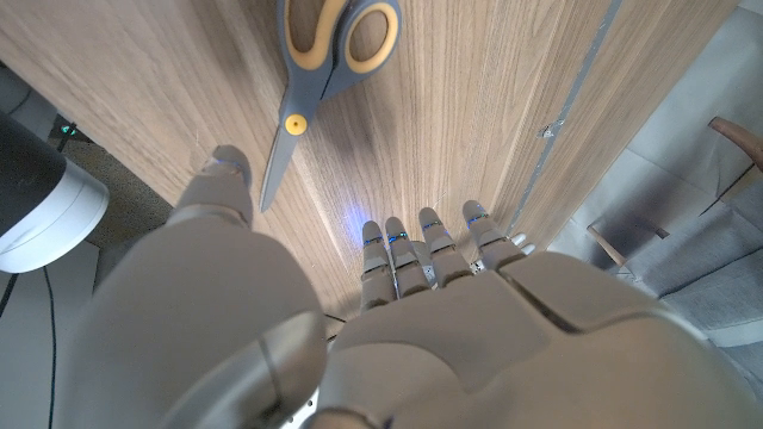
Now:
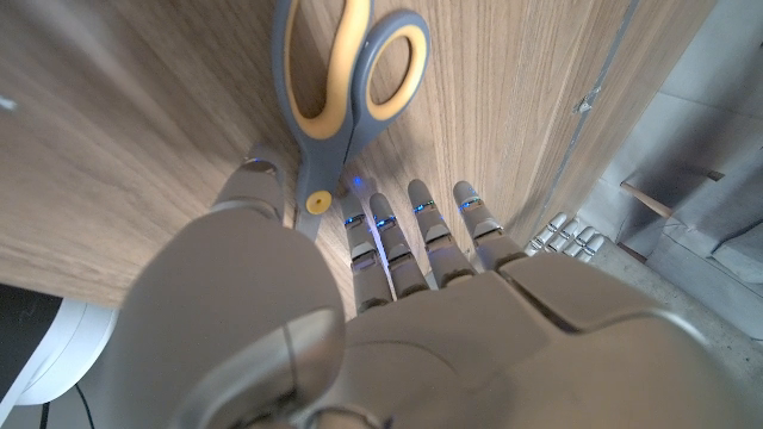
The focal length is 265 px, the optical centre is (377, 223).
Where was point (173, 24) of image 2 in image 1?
out of view
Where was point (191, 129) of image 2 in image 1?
[209, 28]
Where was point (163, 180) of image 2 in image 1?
[181, 62]
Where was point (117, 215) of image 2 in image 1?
[141, 77]
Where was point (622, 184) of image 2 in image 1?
[589, 227]
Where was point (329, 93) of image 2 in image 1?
[317, 36]
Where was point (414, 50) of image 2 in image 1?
[389, 25]
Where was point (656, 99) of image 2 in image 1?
[624, 154]
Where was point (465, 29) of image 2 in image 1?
[435, 24]
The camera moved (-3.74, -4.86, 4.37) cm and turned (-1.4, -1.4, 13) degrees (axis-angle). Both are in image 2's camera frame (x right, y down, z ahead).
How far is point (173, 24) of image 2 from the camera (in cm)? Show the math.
Same point in image 1: out of view, so can't triangulate
Estimated depth ≈ 9.3 cm
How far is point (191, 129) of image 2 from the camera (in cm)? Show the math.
Same point in image 1: (209, 28)
Lens distortion: small, but non-square pixels can throw off triangulation
Estimated depth ≈ 11.6 cm
